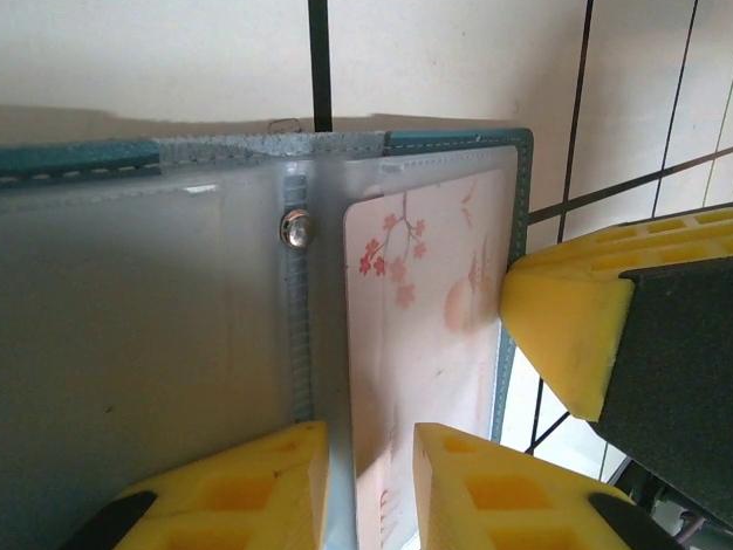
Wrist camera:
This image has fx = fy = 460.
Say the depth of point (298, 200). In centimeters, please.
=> Maybe 7 cm.
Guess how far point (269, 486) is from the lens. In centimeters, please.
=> I'd say 7 cm.
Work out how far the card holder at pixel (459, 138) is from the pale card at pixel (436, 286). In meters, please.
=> It comes to 0.03 m.
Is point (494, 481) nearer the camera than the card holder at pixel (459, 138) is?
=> Yes
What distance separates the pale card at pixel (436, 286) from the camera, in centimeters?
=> 10 cm or so.
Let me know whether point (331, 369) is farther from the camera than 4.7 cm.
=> Yes
